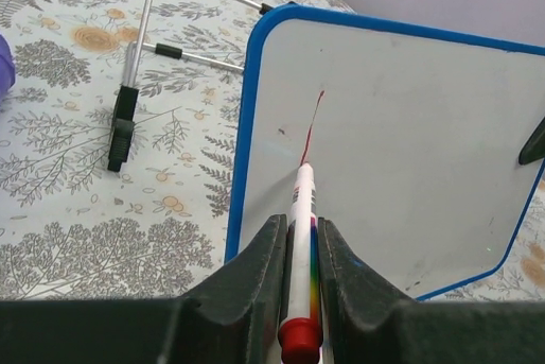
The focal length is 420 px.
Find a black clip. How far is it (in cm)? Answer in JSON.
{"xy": [125, 106], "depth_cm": 31.5}
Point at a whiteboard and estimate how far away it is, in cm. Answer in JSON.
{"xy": [428, 114], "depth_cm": 25.5}
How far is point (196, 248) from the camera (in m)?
0.299
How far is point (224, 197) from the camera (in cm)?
34.2
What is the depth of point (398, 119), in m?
0.242
